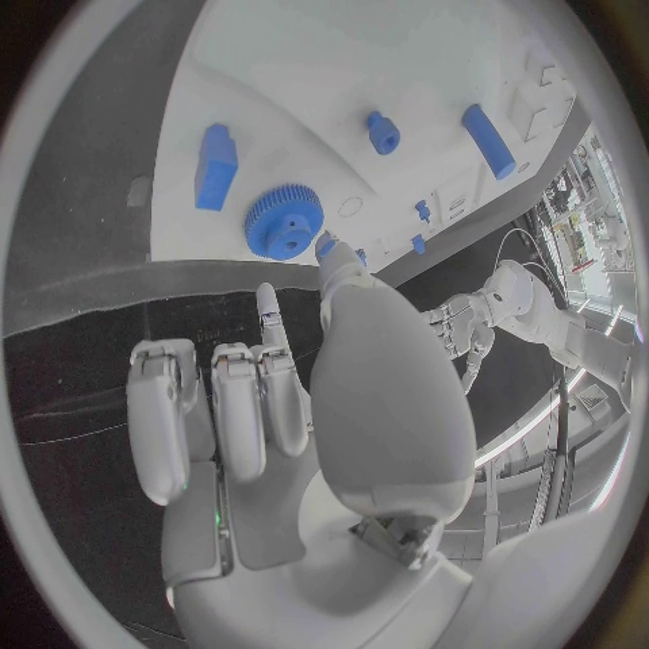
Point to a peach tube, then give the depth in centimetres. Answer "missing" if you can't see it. missing
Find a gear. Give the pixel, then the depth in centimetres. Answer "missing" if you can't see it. 284,221, 11.3 cm
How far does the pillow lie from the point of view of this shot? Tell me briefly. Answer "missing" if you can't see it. missing
